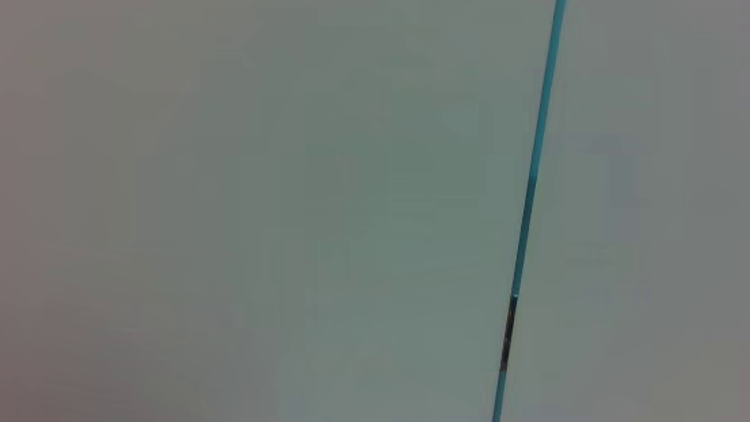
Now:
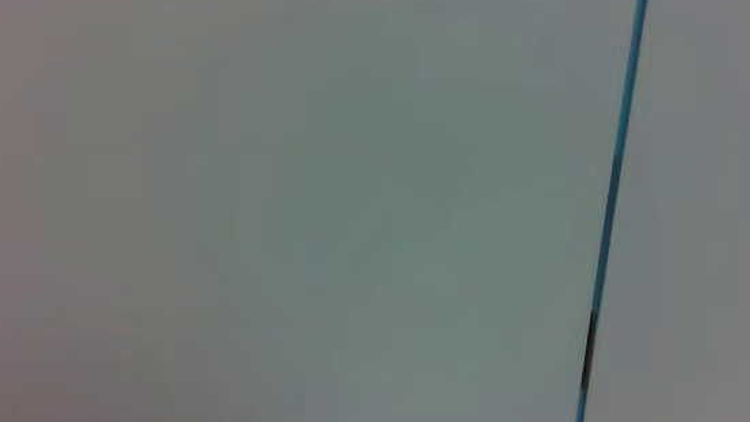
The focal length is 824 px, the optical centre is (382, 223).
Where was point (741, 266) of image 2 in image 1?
[645, 258]
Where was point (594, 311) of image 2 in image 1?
[514, 296]
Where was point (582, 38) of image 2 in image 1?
[505, 42]
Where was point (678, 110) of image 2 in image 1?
[589, 111]
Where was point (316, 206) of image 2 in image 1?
[263, 188]
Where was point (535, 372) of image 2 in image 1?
[459, 353]
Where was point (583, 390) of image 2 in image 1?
[503, 371]
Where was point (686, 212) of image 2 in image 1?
[596, 206]
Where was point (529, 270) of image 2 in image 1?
[455, 255]
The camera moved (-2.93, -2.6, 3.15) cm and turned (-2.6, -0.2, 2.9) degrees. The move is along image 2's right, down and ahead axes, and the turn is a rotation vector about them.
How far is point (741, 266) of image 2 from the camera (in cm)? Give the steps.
In image 1: (645, 258)
Lens distortion: small
Without the rotation = (645, 258) rotated by (2.6, 0.2, -2.9) degrees = (649, 207)
Shift in x = 649 − 741 = -92 px
Pixels from centre = 649 − 382 = 267 px
Depth = (focal length × move right − pixels from centre × move ahead) / shift = (824 × (-2.93) − 267 × 3.15) / (-92) = (-2414.32 − 841.05) / (-92) = -3255.37 / (-92) = 35.4 cm
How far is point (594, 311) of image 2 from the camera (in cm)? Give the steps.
In image 1: (514, 296)
Lens distortion: small
Without the rotation = (514, 296) rotated by (2.6, 0.2, -2.9) degrees = (519, 252)
Shift in x = 519 − 594 = -75 px
Pixels from centre = 519 − 382 = 137 px
Depth = (focal length × move right − pixels from centre × move ahead) / shift = (824 × (-2.93) − 137 × 3.15) / (-75) = (-2414.32 − 431.55) / (-75) = -2845.87 / (-75) = 37.9 cm
